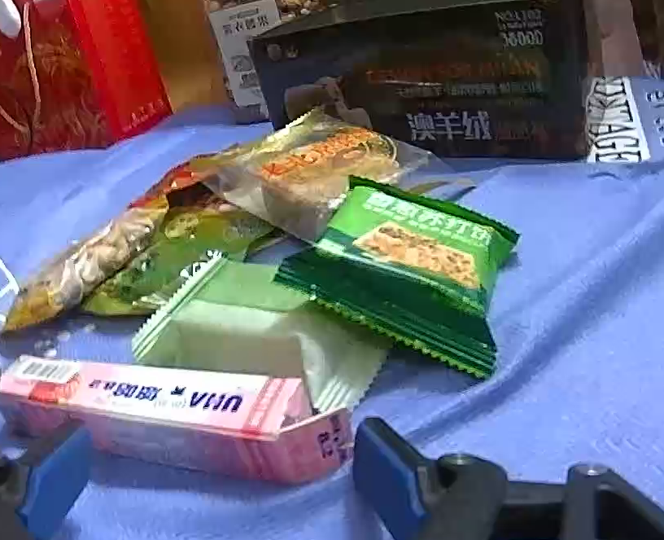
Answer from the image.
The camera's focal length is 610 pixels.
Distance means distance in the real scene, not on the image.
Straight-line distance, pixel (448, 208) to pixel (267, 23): thirty-two centimetres.
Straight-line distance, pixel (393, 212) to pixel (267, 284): five centimetres.
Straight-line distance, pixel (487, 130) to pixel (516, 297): fourteen centimetres.
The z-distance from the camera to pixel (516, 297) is twenty-one centimetres.
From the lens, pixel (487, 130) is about thirty-two centimetres away.
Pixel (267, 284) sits twenty-two centimetres from the camera.
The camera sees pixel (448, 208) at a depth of twenty-three centimetres.
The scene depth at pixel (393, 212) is twenty-two centimetres.
